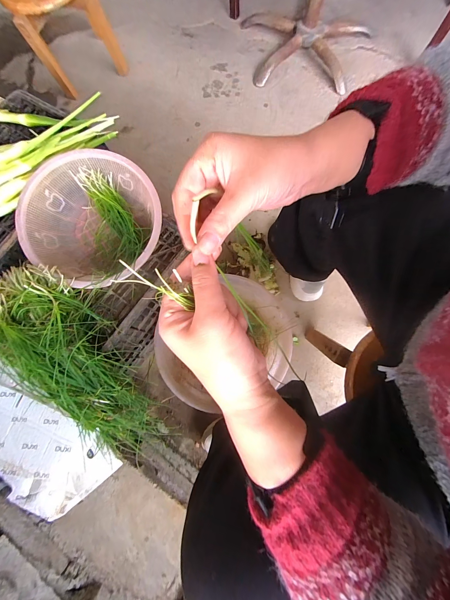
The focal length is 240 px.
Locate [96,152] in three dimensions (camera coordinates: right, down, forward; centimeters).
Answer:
(-26.7, -30.7, 49.6)

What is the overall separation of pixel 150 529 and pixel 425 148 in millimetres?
718

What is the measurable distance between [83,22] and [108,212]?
119.1 centimetres

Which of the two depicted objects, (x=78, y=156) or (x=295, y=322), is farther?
(x=295, y=322)

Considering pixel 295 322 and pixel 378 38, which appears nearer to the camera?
pixel 295 322

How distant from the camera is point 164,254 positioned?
1.854 ft

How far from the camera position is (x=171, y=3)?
1095 mm

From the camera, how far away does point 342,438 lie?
0.32m

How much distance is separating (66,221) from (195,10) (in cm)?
124.9

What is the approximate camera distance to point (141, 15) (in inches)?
42.46

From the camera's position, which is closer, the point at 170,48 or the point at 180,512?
the point at 180,512

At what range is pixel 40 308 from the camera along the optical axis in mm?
442

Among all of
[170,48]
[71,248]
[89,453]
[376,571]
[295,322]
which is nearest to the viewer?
[376,571]

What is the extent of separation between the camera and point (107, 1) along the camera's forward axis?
105.4 cm

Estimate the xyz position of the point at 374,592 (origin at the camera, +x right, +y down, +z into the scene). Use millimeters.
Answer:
(96, 187, 153)

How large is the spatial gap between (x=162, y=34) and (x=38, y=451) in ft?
5.16

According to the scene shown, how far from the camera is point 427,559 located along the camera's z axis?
0.566ft

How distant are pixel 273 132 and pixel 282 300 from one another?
2.209 feet

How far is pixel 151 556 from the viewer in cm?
45.1

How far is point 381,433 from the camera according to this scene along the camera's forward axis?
1.062 feet

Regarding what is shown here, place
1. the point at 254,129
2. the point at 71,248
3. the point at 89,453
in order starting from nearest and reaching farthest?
the point at 89,453 → the point at 71,248 → the point at 254,129

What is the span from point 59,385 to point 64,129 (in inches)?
21.49

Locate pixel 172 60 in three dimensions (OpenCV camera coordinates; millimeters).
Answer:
(-221, -1010, 1008)
